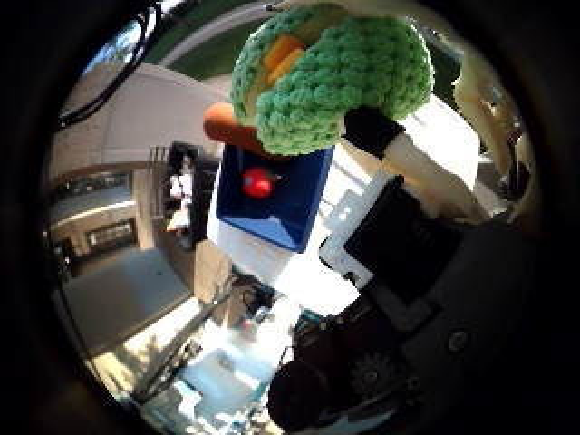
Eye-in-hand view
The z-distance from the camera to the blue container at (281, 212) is 363 mm.
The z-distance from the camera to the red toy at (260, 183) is 296 mm.
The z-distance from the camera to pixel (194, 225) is 570 mm.
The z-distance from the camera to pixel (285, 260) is 390 mm.
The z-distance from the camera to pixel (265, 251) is 410 mm.
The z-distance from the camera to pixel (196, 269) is 2112 mm.
